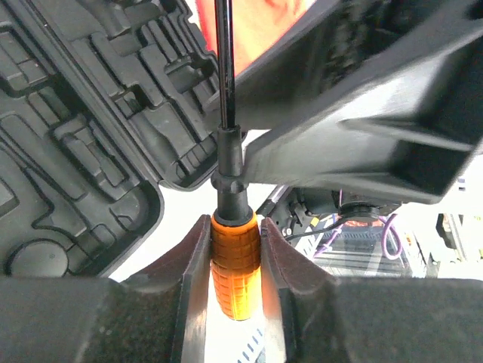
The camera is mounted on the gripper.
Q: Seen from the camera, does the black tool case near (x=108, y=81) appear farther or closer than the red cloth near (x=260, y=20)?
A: closer
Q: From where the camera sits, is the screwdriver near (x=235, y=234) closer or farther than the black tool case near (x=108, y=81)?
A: closer
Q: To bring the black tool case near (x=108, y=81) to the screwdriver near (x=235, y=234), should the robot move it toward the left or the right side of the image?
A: right
